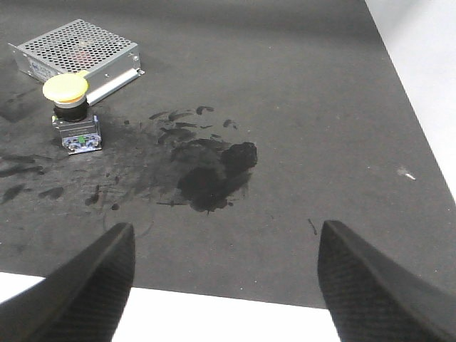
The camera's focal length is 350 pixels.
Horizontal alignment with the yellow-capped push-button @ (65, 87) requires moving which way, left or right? Left
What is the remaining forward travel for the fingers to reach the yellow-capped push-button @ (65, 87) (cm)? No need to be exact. 22 centimeters
